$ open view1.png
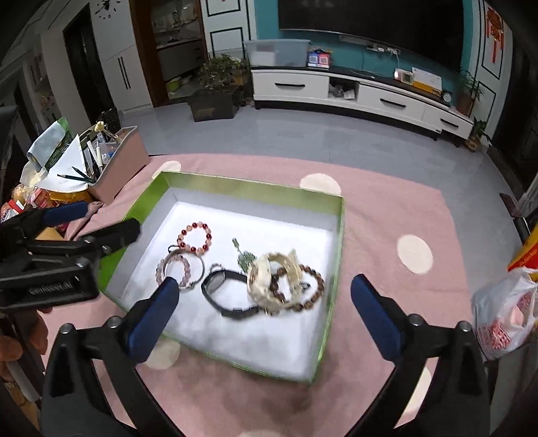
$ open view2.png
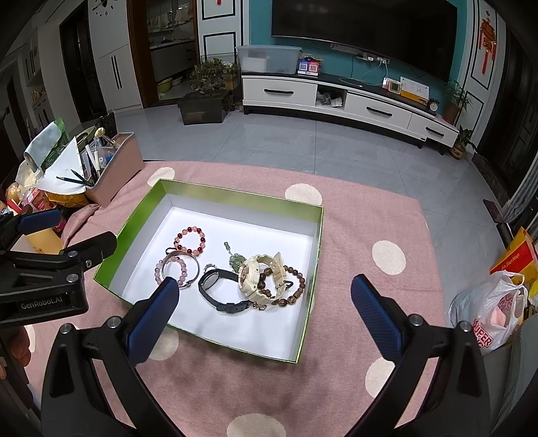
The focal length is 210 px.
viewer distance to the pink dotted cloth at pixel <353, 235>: 34.1 centimeters
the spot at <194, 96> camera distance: 147.8 centimeters
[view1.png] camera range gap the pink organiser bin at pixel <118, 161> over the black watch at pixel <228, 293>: 11.7 centimeters
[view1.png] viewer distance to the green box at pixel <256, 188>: 27.1 centimeters
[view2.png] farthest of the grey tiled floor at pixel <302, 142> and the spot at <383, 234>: the grey tiled floor at pixel <302, 142>
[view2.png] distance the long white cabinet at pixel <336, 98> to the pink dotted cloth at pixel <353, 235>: 159.5 centimeters
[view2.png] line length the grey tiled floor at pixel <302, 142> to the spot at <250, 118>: 54.9 centimeters
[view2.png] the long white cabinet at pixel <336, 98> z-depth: 146.3 centimeters
